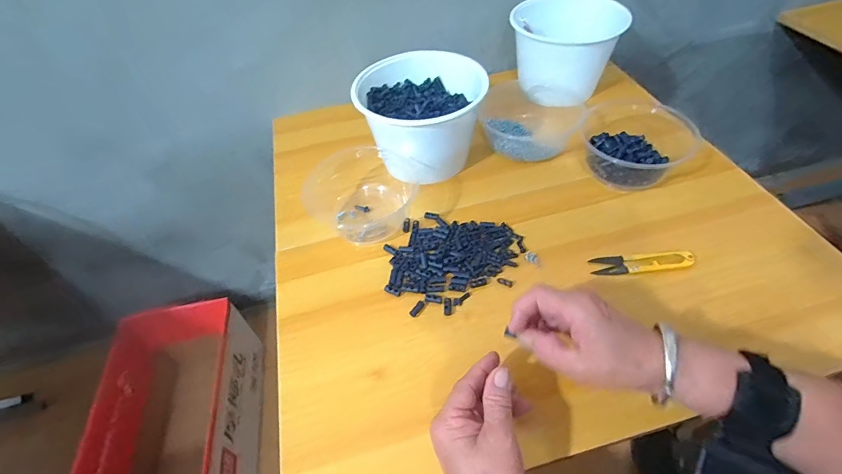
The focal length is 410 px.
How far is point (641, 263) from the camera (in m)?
0.430
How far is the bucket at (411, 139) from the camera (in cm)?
54.1
